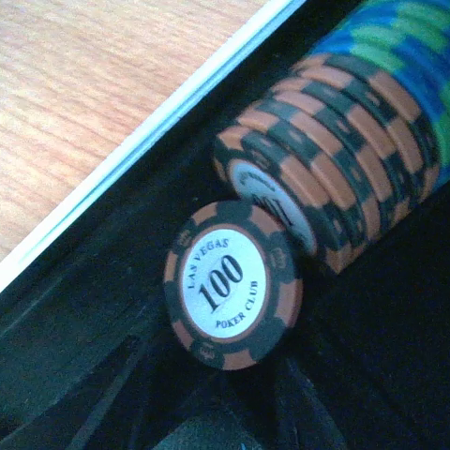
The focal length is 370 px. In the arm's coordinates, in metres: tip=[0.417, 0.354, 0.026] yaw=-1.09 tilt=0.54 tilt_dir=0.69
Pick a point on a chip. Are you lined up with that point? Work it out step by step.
Chip: at (232, 286)
Spot straight below the gripper: (211, 354)
Gap right in the picture ≈ 0.007 m
Gap up in the picture ≈ 0.019 m
Picture right, in the arm's axes = (cos(yaw), sin(yaw)) = (cos(-1.09), sin(-1.09)) = (0.462, -0.887)
Picture up, in the arm's axes = (-sin(yaw), cos(yaw)) = (0.887, 0.462)
Move = gap right × picture right + gap up × picture up = 0.007 × (0.462, -0.887) + 0.019 × (0.887, 0.462) = (0.020, 0.003) m
Target = tip + move = (0.417, 0.354) + (0.020, 0.003) = (0.437, 0.357) m
Distance to move = √(0.020² + 0.003²) = 0.02022 m
Lined up (within 0.02 m)? 0.02022 ≥ 0.02, so no
